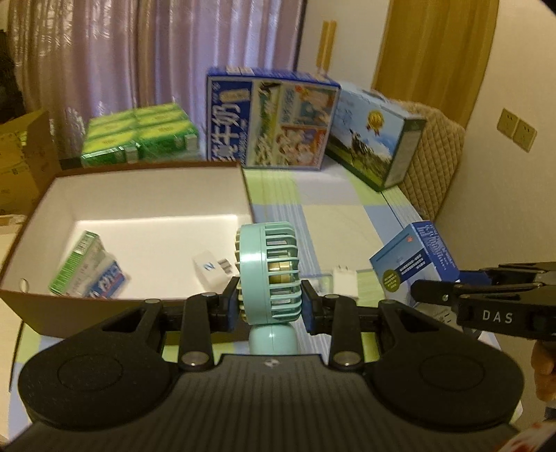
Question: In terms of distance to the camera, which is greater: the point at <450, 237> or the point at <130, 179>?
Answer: The point at <450, 237>.

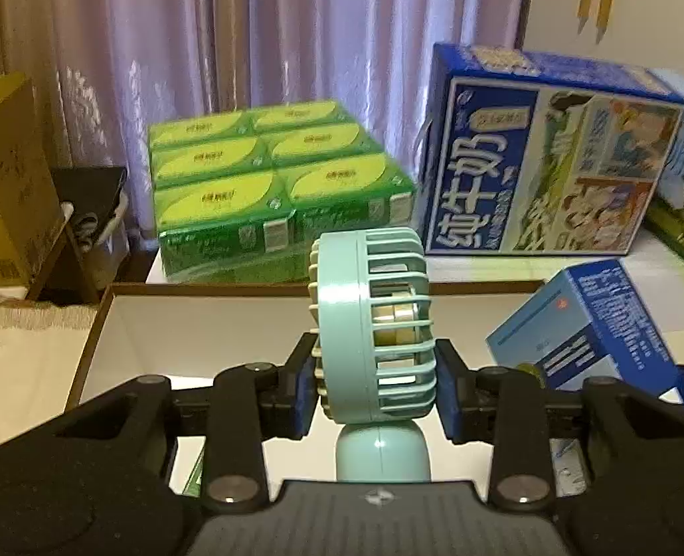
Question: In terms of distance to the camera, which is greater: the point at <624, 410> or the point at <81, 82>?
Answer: The point at <81, 82>.

